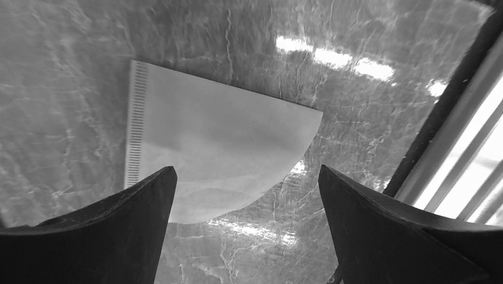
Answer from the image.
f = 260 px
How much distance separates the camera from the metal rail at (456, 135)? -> 0.173 metres.
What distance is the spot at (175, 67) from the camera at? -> 0.152 metres.
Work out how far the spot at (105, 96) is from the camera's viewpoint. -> 0.159 metres.
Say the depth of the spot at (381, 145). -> 0.175 metres.
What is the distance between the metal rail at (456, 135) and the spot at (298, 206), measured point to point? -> 0.120 metres.
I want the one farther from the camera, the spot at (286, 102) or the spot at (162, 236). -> The spot at (286, 102).
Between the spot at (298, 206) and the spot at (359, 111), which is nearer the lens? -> The spot at (359, 111).
